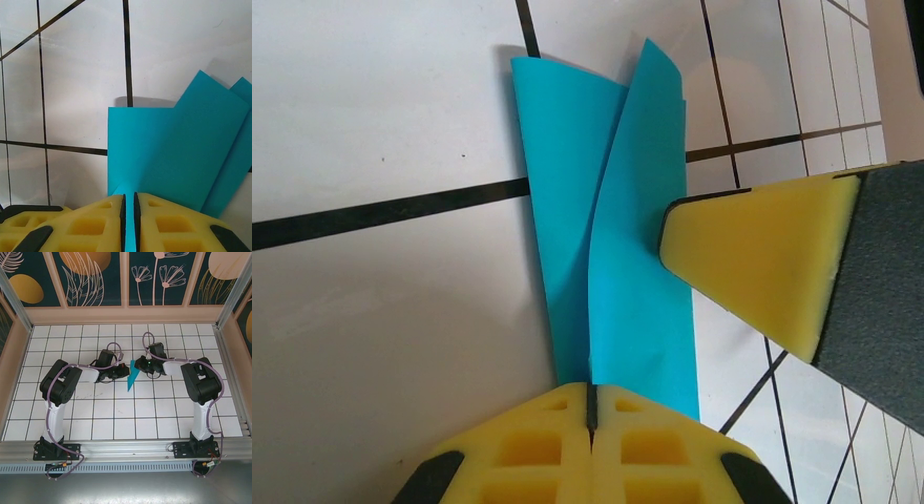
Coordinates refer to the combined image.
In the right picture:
Input: Say whether the paper at pixel [609, 210] is less than 27 mm from the pincer tips. Answer yes or no.
Output: no
